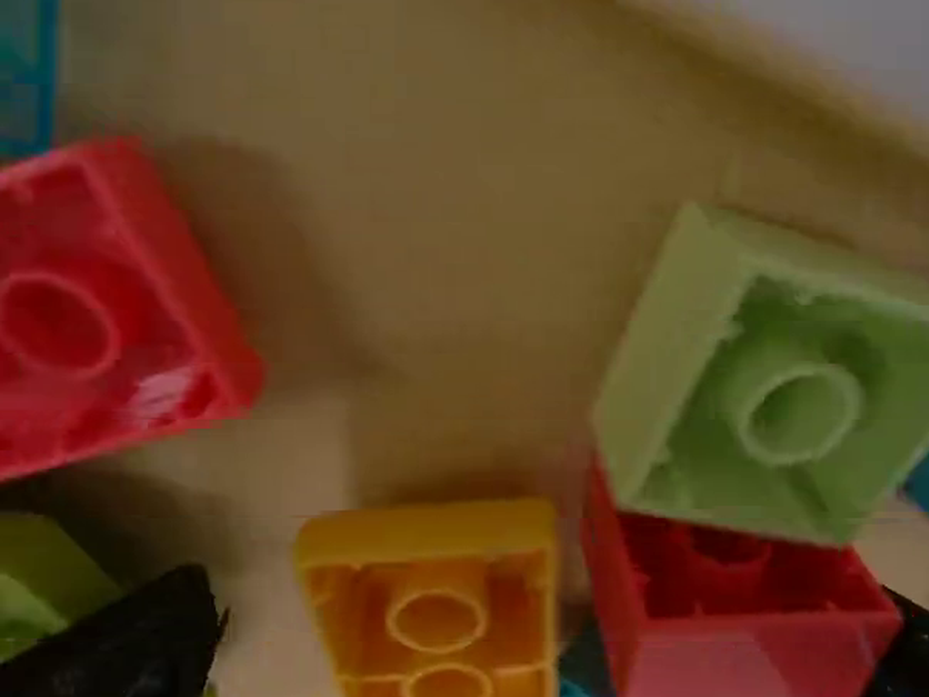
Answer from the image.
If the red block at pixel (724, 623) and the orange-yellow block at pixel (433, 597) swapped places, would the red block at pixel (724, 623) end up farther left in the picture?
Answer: yes
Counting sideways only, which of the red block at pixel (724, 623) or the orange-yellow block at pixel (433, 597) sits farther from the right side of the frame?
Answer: the orange-yellow block
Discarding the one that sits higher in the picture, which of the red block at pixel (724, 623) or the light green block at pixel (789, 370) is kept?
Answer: the red block
